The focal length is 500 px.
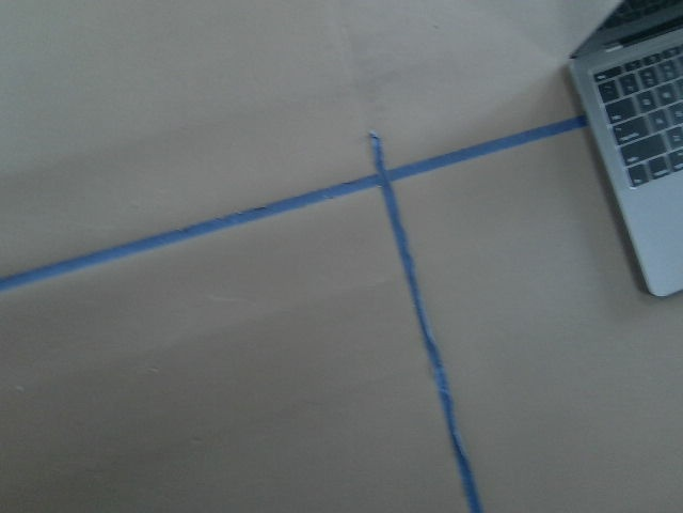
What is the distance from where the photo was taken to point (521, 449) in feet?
1.316

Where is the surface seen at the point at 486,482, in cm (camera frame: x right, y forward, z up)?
(11.5, 39.8, -17.9)

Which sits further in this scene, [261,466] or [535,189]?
[535,189]

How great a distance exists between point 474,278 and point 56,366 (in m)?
0.334

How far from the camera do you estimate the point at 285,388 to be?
390mm

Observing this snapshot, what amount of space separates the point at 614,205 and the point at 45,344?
471mm

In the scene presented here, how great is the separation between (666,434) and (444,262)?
0.770 feet

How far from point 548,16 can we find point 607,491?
1.310ft

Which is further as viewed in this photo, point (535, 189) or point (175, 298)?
point (535, 189)

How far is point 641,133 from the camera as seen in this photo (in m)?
0.415

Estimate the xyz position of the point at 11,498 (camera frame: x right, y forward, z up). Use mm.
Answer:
(-249, 371, -180)

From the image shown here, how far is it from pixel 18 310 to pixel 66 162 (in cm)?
11.9

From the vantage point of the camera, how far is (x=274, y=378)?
0.390 metres

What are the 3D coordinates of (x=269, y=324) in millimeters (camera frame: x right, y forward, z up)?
(-57, 392, -51)

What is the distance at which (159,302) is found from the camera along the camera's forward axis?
15.23 inches

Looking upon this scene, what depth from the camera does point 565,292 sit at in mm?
411

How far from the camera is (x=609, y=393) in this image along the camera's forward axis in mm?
409

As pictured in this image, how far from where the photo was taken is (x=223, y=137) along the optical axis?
1.304 feet

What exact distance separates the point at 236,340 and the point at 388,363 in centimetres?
12.2

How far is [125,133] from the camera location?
39.2cm

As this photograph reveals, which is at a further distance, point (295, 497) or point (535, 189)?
point (535, 189)
